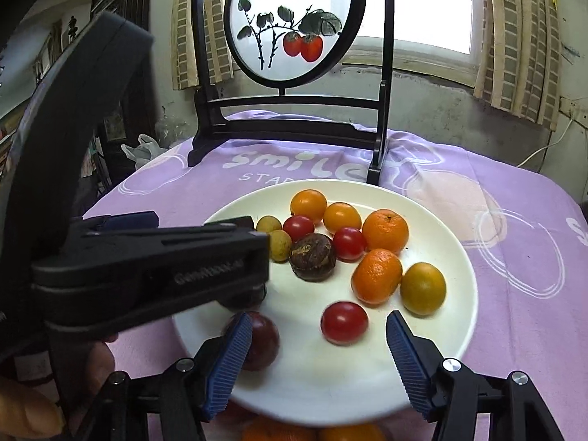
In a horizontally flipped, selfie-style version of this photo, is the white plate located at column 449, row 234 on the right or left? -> left
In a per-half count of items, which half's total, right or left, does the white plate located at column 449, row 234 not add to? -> left
